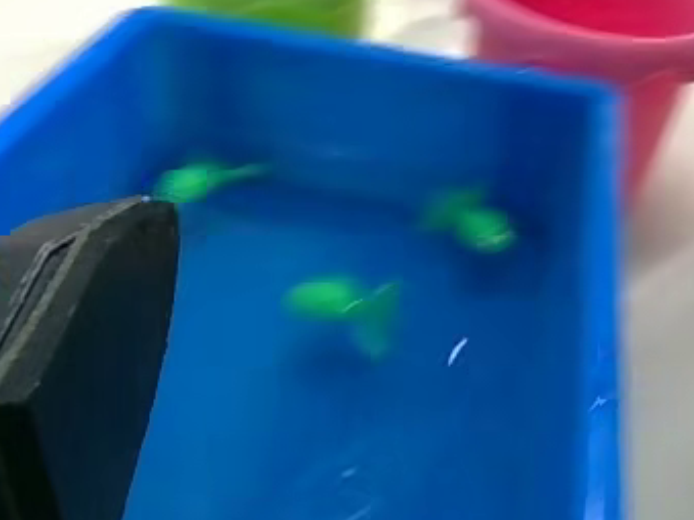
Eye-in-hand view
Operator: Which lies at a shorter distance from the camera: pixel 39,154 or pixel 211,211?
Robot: Pixel 39,154 is in front.
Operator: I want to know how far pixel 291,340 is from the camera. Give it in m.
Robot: Approximately 0.274 meters.
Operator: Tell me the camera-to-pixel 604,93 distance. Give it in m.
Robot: 0.296 meters or so.
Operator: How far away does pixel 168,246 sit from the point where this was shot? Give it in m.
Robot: The camera is 0.096 meters from pixel 168,246.
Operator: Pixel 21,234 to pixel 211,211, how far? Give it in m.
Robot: Looks like 0.257 meters.
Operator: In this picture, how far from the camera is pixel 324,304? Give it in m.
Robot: The camera is 0.282 meters from pixel 324,304.
